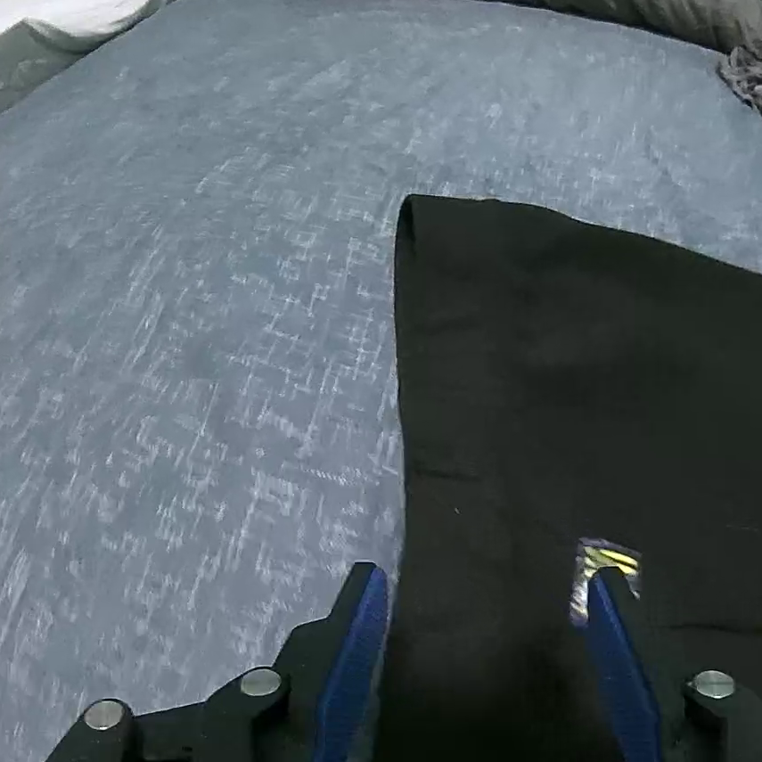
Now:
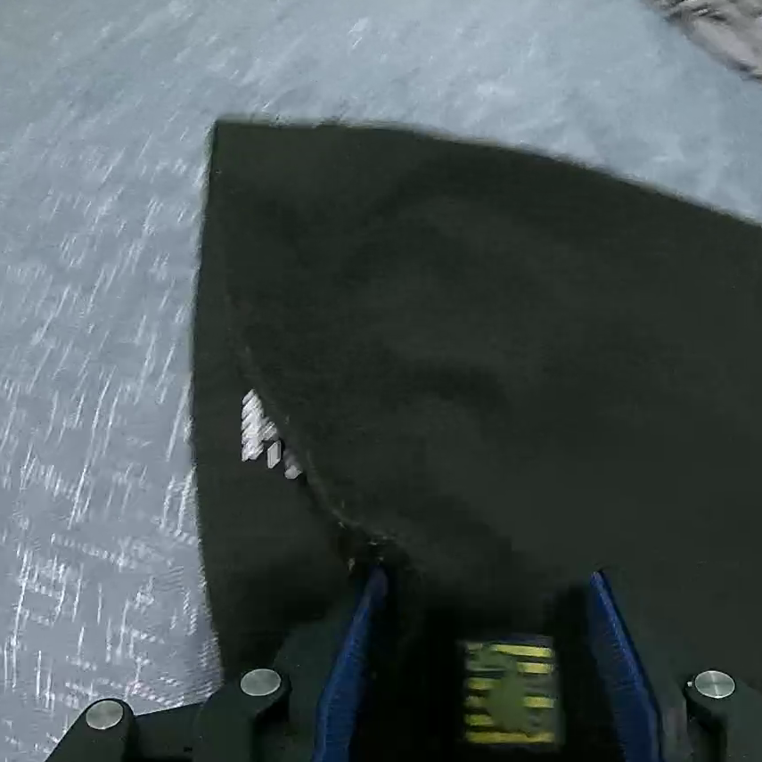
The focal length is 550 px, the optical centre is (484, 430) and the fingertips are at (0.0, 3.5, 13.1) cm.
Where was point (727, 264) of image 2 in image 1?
out of view
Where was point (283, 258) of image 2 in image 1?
[453, 302]
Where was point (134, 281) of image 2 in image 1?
[344, 298]
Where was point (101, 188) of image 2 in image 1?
[305, 225]
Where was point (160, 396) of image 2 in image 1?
[372, 377]
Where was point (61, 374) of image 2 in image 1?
[291, 355]
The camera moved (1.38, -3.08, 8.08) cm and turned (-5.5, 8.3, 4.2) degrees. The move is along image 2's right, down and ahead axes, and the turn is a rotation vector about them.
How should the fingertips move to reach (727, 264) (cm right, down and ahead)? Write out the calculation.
In image 1: out of view, so can't triangulate
Estimated depth: about 20.5 cm
Right of the camera: about 10.1 cm
Down from the camera: about -6.9 cm
Offset = (right, down, depth) - fingertips = (10.1, -6.9, 20.5) - (0.0, 3.5, 13.1) = (10.1, -10.4, 7.4) cm
Is that point where the fingertips would close? no
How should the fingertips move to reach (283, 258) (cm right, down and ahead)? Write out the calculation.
In image 1: (453, 302)
Lens distortion: too large to triangulate
Estimated depth: about 16.6 cm
Right of the camera: about -6.6 cm
Down from the camera: about -5.7 cm
Offset = (right, down, depth) - fingertips = (-6.6, -5.7, 16.6) - (0.0, 3.5, 13.1) = (-6.6, -9.2, 3.5) cm
Is that point where the fingertips would close? no
